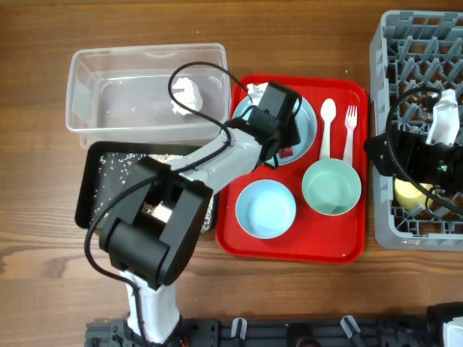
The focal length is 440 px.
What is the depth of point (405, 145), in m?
0.598
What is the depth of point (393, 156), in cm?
60.3
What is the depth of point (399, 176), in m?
0.602
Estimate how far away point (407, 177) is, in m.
0.600
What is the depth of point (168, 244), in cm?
47.8
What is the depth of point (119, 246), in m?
0.488
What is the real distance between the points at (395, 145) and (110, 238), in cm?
38.0
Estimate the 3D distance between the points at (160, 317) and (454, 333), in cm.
42.6
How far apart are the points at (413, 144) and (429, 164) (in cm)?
3.6
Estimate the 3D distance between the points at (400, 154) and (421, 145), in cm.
3.0
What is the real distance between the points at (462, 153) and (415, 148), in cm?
6.0
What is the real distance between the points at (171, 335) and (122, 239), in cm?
26.6
